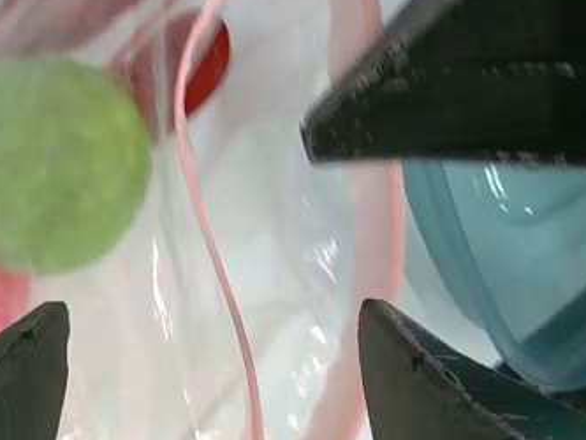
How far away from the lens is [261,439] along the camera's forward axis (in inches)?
17.10

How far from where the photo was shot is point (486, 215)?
0.512 metres

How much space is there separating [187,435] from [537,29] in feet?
1.078

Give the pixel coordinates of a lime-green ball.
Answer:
[34, 162]

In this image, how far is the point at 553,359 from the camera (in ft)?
1.495

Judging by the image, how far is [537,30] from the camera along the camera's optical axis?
16.0 cm

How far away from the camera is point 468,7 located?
16.4 centimetres

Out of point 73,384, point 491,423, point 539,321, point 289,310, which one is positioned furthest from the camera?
point 539,321

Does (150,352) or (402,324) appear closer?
(402,324)

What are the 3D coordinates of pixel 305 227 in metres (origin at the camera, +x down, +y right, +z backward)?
(0.004, 0.006, -0.446)

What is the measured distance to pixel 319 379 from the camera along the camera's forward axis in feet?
1.479

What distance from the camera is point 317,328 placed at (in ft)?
1.482

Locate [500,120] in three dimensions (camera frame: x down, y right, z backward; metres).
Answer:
(-0.024, 0.049, -0.171)

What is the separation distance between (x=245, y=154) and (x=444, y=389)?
13.22 inches

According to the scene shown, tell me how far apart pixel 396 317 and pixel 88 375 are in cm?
29.0

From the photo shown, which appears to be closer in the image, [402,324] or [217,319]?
[402,324]

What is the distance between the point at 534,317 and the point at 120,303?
0.319m

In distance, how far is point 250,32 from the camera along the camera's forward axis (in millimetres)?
420
